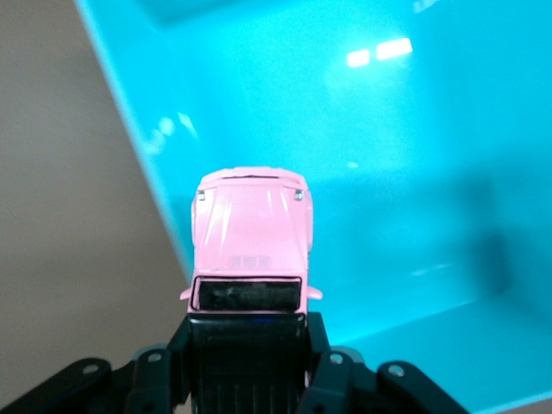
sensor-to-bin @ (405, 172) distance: 280 mm
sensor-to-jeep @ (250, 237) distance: 142 mm
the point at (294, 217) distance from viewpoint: 146 mm
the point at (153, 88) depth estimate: 226 mm
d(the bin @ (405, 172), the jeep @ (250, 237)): 186 mm
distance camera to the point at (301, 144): 274 mm
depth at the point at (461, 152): 277 mm
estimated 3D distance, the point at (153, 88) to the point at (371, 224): 200 mm
